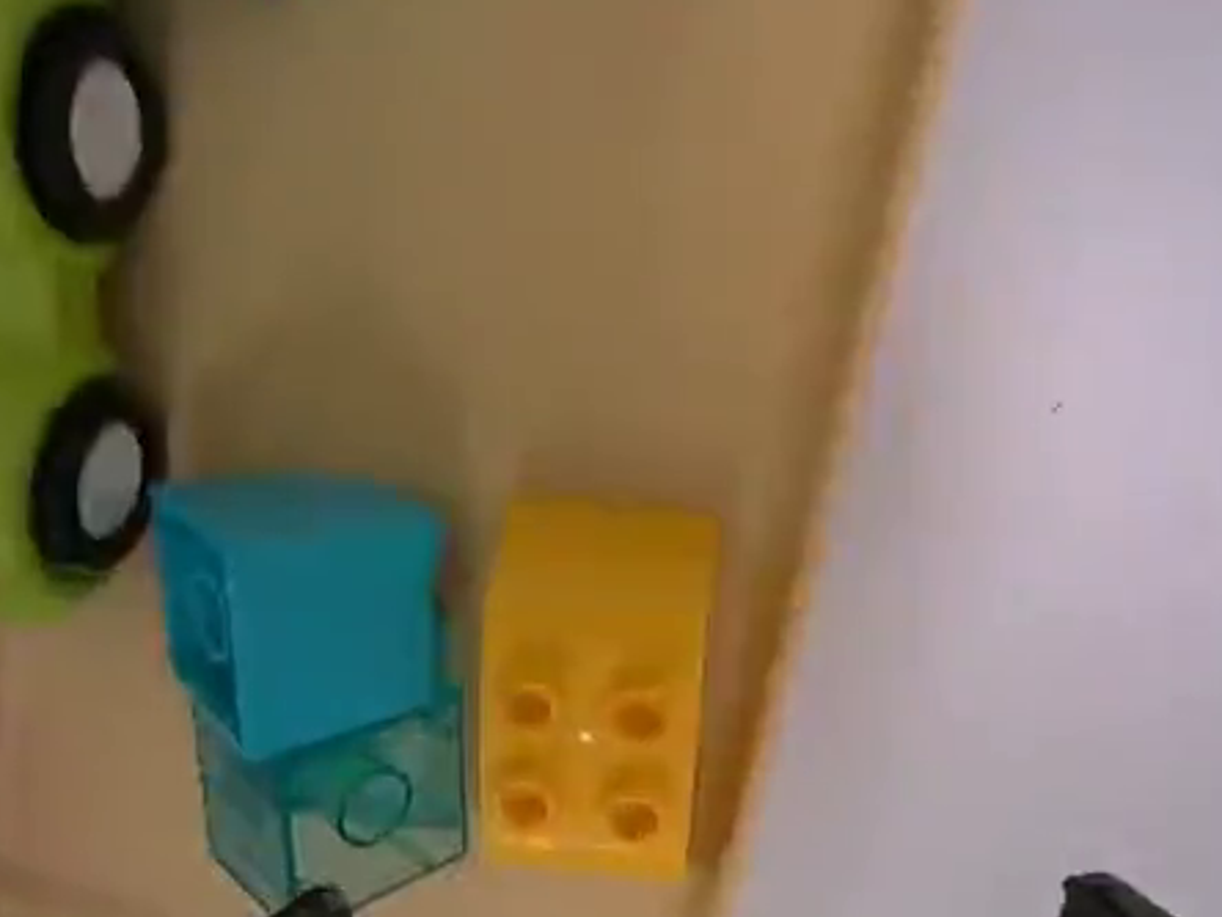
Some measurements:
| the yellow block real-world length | 5.7 cm |
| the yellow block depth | 15.5 cm |
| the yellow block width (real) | 3.2 cm |
